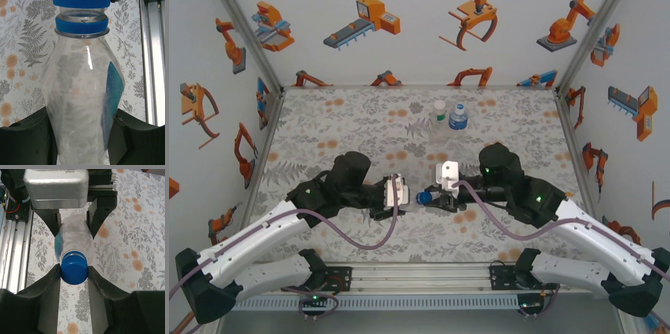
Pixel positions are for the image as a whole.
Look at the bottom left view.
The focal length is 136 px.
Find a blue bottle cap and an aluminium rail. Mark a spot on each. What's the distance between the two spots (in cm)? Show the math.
Blue bottle cap: at (74, 267), depth ≈ 13.7 cm
Aluminium rail: at (6, 251), depth ≈ 41.1 cm
Gap across the image ≈ 21.0 cm
Depth gap = 41.1 - 13.7 = 27.4 cm
Straight-line distance = √(gap across the image² + depth gap²) = √(21.0² + 27.4²) = 34.5 cm
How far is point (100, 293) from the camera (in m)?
0.076
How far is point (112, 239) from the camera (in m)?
0.505
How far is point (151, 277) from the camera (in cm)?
48.6
